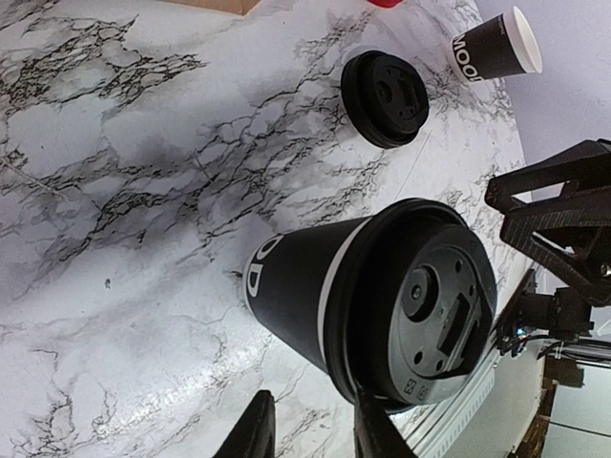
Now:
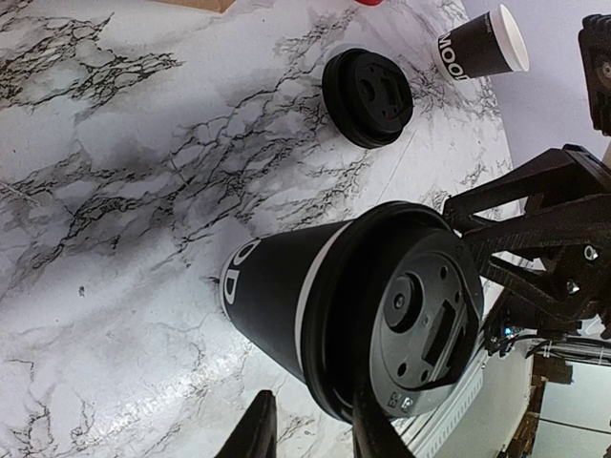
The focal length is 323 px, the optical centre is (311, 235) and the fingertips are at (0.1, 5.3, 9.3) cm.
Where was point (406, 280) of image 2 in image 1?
[422, 272]
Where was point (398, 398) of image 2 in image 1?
[414, 385]
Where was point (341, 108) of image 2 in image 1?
[359, 109]
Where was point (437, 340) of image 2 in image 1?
[452, 331]
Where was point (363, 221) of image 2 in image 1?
[382, 217]
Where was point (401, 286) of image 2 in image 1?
[418, 278]
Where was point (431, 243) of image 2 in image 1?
[446, 238]
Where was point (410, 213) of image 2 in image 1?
[427, 209]
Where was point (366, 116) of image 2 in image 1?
[383, 117]
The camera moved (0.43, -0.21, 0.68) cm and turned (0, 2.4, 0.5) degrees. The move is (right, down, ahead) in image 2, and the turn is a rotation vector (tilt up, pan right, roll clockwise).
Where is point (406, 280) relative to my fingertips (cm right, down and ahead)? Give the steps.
Same point in image 1: (422, 272)
Lens distortion: small
Without the rotation = (422, 272) rotated by (0, -2.4, -0.5) degrees = (407, 271)
Parallax in y = 271 − 280 = -9 px, too small to triangulate
Estimated depth ≈ 10.3 cm
Right of the camera = (x − centre x) × depth ÷ focal length = (406 − 311) × 10.3 ÷ 323 = 3.0 cm
Down from the camera = (y − centre y) × depth ÷ focal length = (280 − 235) × 10.3 ÷ 323 = 1.4 cm
From the fingertips = (right, down, depth) − fingertips = (3.0, 1.4, 10.3) − (0.1, 5.3, 9.3) = (2.9, -3.9, 1.0) cm
Between the fingers? no
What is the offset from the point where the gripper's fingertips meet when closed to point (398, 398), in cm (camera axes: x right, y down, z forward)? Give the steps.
Same point in image 1: (414, 385)
Lens distortion: noticeable, but triangulation still works here
Without the rotation = (414, 385) rotated by (0, -2.4, -0.5) degrees = (401, 382)
Parallax in y = 382 − 398 = -16 px
Pixels from centre = 382 − 235 = 147 px
Depth = (focal length × move down − pixels from centre × move ahead) ÷ parallax = (323 × (-0.21) − 147 × 0.68) ÷ (-16) = (-67.83 − 99.96) ÷ (-16) = -167.79 ÷ (-16) = 10.5 cm
Right of the camera ≈ 3.2 cm
Down from the camera ≈ 6.0 cm
From the fingertips = (right, down, depth) − fingertips = (3.2, 6.0, 10.5) − (0.1, 5.3, 9.3) = (3.1, 0.7, 1.2) cm
Between the fingers? maybe
